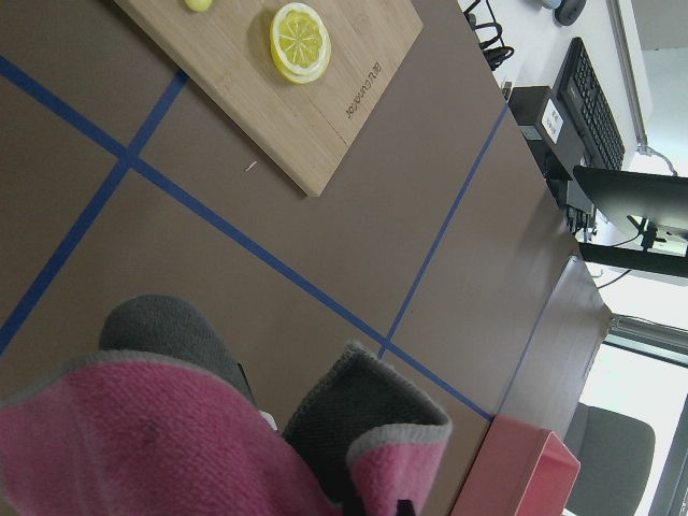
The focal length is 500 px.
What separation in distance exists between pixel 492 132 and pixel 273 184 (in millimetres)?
396

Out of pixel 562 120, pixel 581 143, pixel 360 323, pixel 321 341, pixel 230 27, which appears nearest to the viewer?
pixel 230 27

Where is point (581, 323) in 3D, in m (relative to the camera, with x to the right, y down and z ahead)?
(0.536, 0.141, 1.133)

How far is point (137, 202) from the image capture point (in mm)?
393

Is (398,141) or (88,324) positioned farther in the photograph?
(398,141)

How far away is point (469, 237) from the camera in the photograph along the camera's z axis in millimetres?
739

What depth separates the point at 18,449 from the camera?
0.551 ft

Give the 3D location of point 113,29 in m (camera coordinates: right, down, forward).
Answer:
(-0.166, -0.166, 0.357)

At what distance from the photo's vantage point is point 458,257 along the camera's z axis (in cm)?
72.9

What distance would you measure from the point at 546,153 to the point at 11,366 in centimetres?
92.7

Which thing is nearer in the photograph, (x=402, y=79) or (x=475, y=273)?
(x=402, y=79)

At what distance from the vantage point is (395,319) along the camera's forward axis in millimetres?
651

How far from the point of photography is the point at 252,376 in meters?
0.505

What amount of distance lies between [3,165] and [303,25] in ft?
0.838

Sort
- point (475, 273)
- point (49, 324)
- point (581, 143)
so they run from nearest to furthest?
point (49, 324) → point (475, 273) → point (581, 143)

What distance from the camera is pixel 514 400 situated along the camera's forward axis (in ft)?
3.149

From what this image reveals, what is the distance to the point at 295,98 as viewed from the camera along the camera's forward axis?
1.507 feet

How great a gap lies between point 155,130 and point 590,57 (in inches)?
43.48

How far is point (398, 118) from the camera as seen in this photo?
58.3cm

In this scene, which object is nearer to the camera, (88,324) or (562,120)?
(88,324)

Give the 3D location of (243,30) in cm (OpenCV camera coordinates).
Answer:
(-8.3, -19.0, 41.1)

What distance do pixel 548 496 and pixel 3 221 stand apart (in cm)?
105.1

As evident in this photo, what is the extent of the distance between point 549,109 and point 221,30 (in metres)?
0.710
